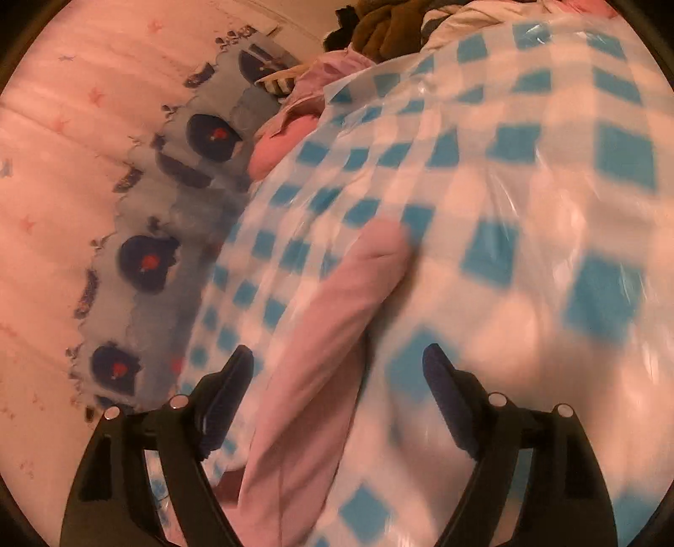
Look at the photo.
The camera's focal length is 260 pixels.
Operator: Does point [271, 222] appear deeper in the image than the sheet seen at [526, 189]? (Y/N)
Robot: Y
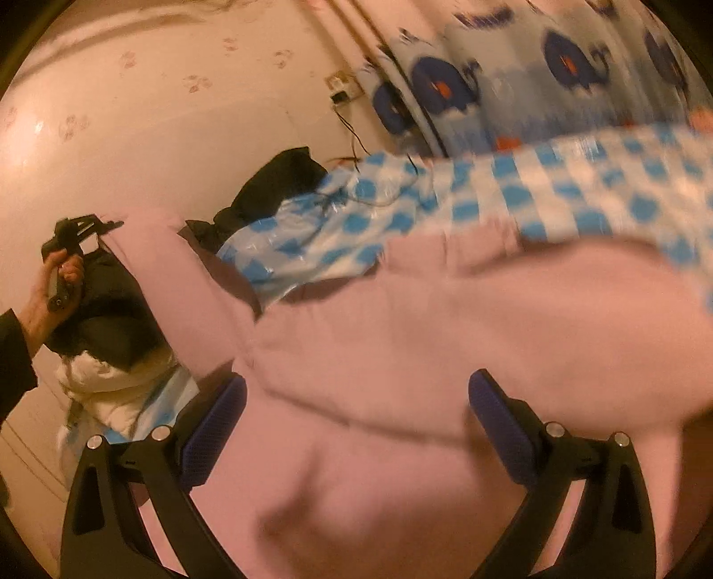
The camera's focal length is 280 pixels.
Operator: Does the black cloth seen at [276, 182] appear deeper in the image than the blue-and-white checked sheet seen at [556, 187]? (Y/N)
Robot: Y
